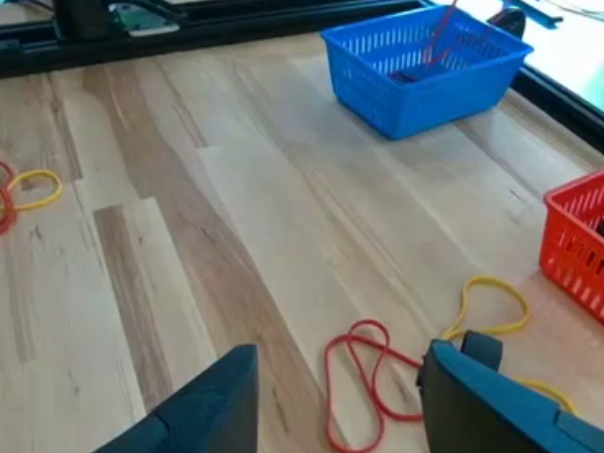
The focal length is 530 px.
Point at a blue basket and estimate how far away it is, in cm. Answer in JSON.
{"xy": [375, 46], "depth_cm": 49.5}
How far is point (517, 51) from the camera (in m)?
0.460
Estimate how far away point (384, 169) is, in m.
0.419
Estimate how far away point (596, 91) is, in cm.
235.7
